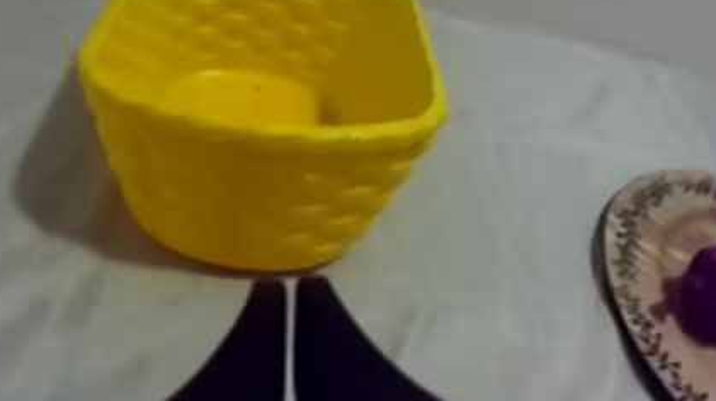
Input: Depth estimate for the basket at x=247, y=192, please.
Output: The basket at x=247, y=192 has a depth from the camera of 311 millimetres.
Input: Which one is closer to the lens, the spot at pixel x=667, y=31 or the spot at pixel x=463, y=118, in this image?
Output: From the camera's viewpoint, the closer of the spot at pixel x=667, y=31 and the spot at pixel x=463, y=118 is the spot at pixel x=463, y=118.
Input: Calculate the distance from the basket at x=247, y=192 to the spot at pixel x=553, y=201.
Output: The Euclidean distance from the basket at x=247, y=192 to the spot at pixel x=553, y=201 measures 272 millimetres.
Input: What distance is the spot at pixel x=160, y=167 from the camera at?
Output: The distance between the camera and the spot at pixel x=160, y=167 comes out to 306 millimetres.
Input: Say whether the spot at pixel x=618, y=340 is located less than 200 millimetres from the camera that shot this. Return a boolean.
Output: False
